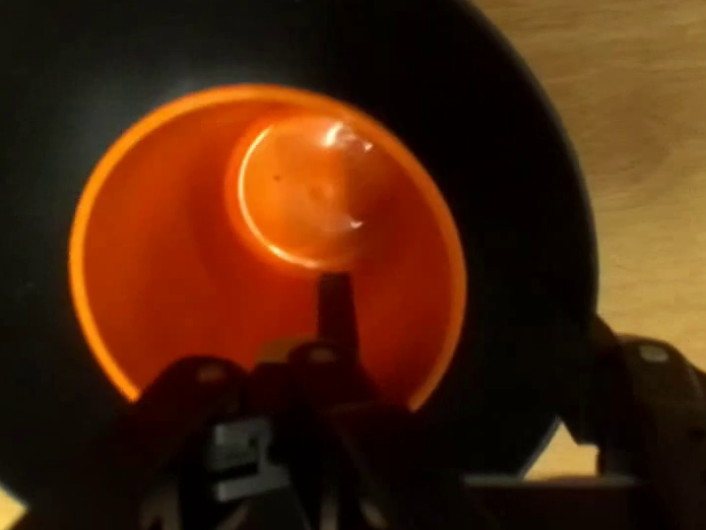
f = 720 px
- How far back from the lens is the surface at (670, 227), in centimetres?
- about 22.1 cm
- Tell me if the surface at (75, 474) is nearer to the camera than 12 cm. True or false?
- true
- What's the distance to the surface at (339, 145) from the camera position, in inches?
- about 7.9 in
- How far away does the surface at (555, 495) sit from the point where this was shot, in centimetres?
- about 9.7 cm
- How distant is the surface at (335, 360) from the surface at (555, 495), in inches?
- about 1.7 in
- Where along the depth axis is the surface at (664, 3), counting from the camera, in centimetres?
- about 19.8 cm
